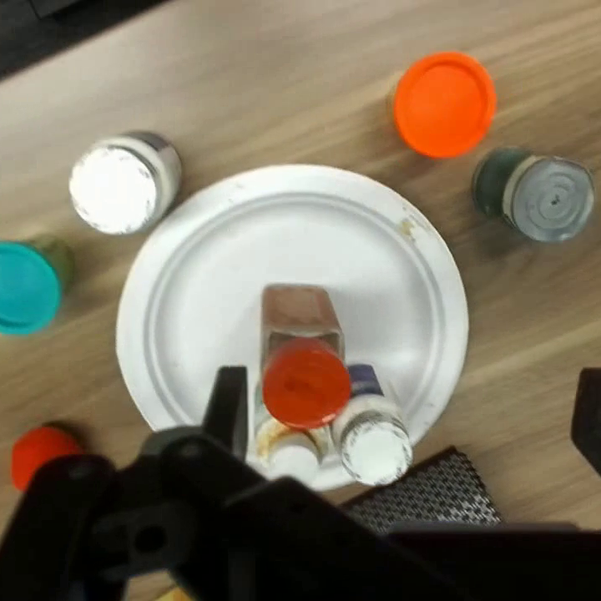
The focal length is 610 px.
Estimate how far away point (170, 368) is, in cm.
39.7
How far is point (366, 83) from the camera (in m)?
0.35
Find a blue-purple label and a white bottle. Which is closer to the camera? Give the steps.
Blue-purple label: at (364, 376), depth ≈ 37.9 cm
White bottle: at (371, 439), depth ≈ 33.3 cm
Depths: 33.3 < 37.9
Closer: white bottle
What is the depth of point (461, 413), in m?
0.43
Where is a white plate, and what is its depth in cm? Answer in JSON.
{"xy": [297, 224], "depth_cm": 37.6}
